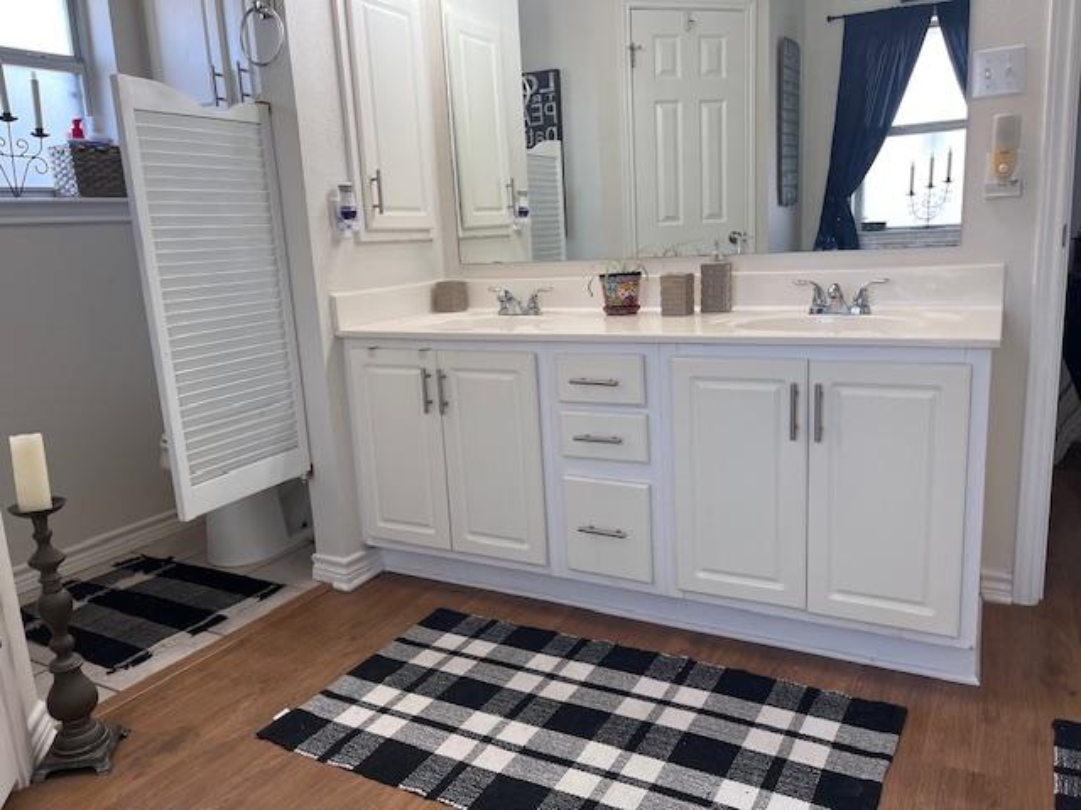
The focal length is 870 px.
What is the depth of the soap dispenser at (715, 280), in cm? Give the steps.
Opposite edges: (715, 239), (715, 313)
Physical size ≈ 21.3 cm
Size in pixels = 313 - 239 = 74 px
Depth = focal length × physical size / size in pixels = 870 × 21.3 / 74 = 250.4 cm
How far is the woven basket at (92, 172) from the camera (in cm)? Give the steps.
Opposite edges: (51, 169), (123, 169)
Physical size ≈ 24.0 cm
Size in pixels = 123 - 51 = 72 px
Depth = focal length × physical size / size in pixels = 870 × 24.0 / 72 = 290.0 cm
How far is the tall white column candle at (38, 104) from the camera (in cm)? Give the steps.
Opposite edges: (33, 77), (40, 130)
Physical size ≈ 17.7 cm
Size in pixels = √((40 - 33)² + (130 - 77)²) = 53 px
Depth = focal length × physical size / size in pixels = 870 × 17.7 / 53 = 290.5 cm
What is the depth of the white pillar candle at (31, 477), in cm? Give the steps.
Opposite edges: (26, 433), (35, 511)
Physical size ≈ 15.7 cm
Size in pixels = √((35 - 26)² + (511 - 433)²) = 79 px
Depth = focal length × physical size / size in pixels = 870 × 15.7 / 79 = 172.9 cm
